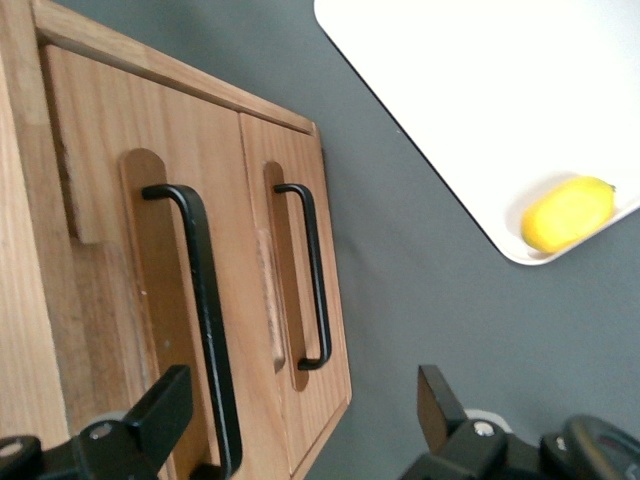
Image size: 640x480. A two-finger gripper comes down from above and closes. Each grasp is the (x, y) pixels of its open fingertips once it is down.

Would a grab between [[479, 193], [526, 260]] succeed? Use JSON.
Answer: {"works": false, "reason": "slips"}

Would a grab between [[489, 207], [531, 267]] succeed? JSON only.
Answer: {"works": false, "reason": "slips"}

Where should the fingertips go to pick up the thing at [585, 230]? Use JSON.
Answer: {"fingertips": [[539, 182], [588, 243]]}

